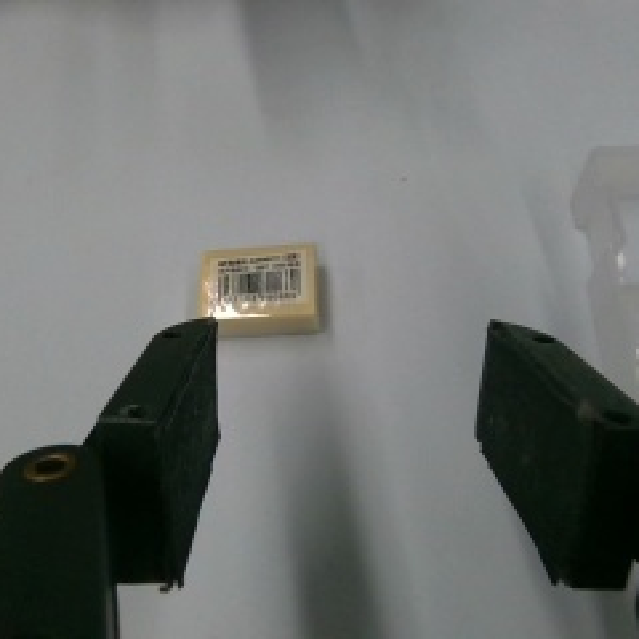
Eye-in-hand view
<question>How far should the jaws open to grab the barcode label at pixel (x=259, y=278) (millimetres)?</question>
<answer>About 13 millimetres.</answer>
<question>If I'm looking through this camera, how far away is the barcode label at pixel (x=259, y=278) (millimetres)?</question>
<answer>About 159 millimetres.</answer>
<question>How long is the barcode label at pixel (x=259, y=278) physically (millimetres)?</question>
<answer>About 24 millimetres.</answer>
